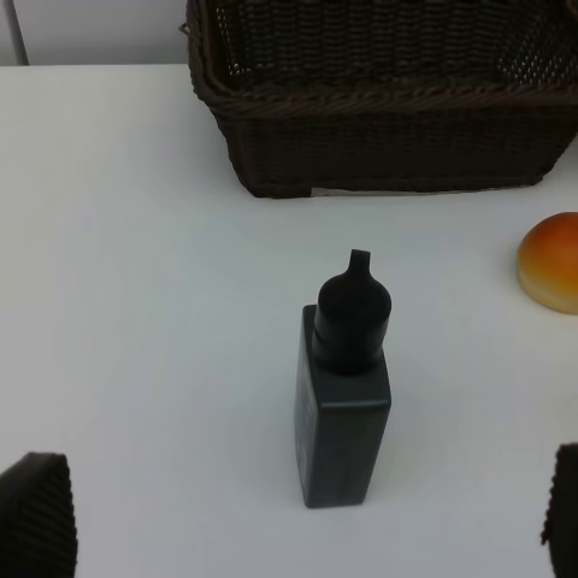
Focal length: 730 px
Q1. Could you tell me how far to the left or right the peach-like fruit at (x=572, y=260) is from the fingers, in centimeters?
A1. Something like 17.4 cm to the right.

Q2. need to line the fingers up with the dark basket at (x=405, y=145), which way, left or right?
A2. Should be right.

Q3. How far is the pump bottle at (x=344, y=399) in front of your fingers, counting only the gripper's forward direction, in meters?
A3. 0.151 m in the pointing direction.

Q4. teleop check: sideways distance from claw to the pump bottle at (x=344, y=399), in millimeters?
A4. It comes to 19 mm to the right.

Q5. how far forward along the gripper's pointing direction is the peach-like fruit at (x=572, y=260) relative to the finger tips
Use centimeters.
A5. 32.6 cm along the approach axis.

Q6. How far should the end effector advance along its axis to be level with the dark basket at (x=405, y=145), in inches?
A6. Close to 15.4 in.

